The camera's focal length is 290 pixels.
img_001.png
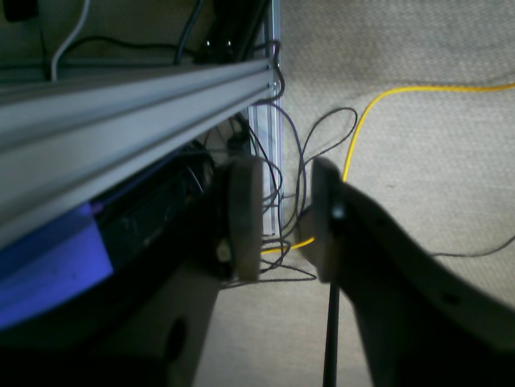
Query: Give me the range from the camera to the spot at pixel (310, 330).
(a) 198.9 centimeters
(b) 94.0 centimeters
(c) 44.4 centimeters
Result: b
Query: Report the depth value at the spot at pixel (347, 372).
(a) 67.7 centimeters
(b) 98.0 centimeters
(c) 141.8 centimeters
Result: b
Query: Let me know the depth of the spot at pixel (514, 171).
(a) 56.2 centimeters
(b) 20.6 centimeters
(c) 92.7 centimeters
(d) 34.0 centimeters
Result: a
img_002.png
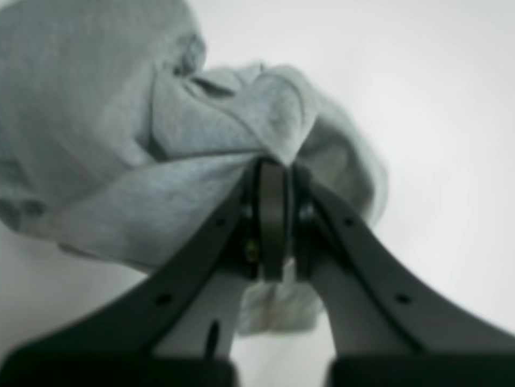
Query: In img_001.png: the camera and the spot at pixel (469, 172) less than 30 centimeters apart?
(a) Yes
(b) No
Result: b
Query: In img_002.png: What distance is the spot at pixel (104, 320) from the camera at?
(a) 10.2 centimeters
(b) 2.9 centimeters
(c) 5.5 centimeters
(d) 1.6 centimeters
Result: c
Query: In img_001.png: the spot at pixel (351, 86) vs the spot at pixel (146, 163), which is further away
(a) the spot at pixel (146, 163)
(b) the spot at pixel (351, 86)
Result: b
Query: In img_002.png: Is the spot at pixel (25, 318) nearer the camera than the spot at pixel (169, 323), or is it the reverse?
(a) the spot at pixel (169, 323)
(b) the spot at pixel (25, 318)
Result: a
